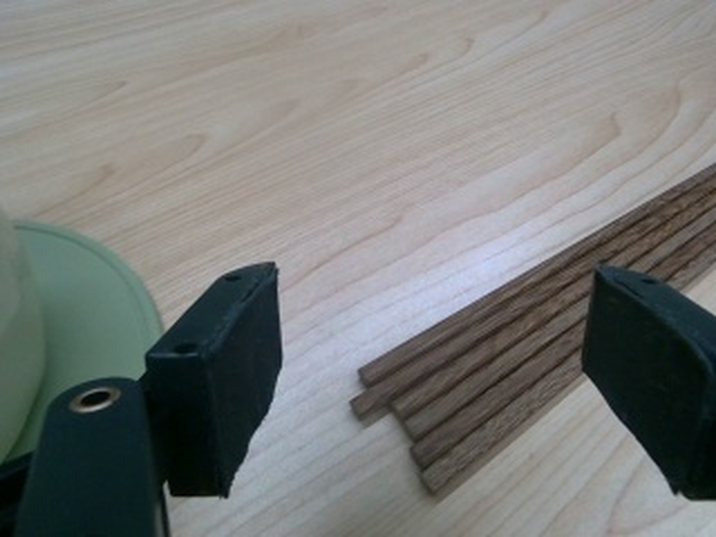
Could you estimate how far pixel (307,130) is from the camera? approximately 23.6 centimeters
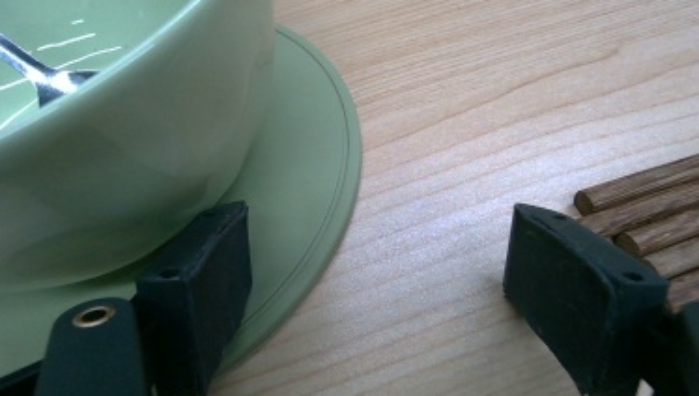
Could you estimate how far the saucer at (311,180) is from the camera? approximately 12.4 centimeters
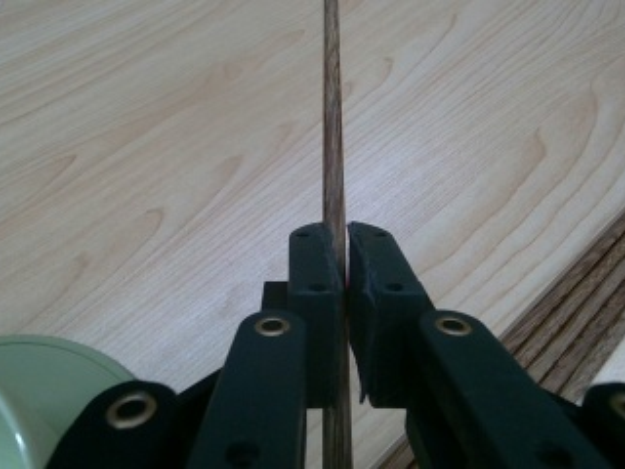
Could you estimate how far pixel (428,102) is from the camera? approximately 24.7 centimeters
